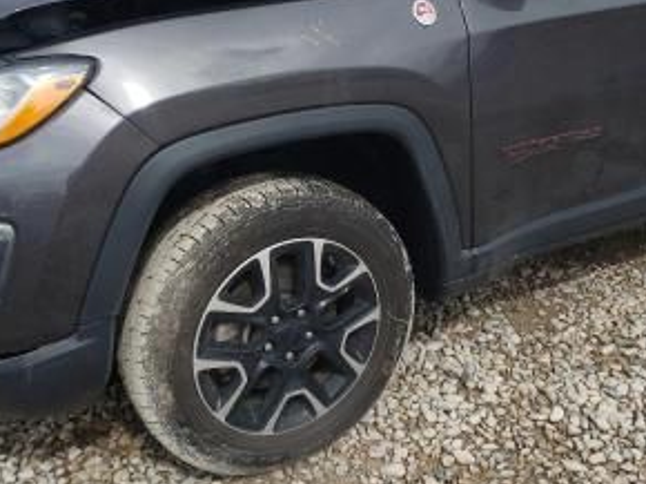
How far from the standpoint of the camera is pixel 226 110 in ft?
5.38

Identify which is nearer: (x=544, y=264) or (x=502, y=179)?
(x=502, y=179)

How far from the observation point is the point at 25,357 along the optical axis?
5.45 feet

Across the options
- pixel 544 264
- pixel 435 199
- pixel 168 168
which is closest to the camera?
pixel 168 168

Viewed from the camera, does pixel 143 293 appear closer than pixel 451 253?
Yes

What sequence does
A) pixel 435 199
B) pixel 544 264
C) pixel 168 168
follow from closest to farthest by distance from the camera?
1. pixel 168 168
2. pixel 435 199
3. pixel 544 264

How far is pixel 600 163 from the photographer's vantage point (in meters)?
2.24

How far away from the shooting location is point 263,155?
1836 mm

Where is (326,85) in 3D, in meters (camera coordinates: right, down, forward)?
(0.01, -0.38, 1.73)

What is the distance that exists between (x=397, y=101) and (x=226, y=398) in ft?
2.85

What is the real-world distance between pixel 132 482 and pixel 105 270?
698mm

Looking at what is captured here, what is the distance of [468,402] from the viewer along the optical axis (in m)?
2.29

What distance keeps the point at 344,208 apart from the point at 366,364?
475 millimetres

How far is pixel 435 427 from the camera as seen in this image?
2197 mm

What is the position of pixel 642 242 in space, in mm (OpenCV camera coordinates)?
(1490, -5, 3279)

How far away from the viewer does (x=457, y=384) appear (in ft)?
7.79

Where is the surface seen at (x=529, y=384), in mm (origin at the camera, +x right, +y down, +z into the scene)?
(672, 454, 2352)

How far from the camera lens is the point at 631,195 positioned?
2.38 meters

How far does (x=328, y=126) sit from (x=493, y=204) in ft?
2.03

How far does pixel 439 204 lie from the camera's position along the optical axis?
1987 millimetres

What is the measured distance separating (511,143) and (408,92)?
0.40 m

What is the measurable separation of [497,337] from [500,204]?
681mm

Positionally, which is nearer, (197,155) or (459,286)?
(197,155)
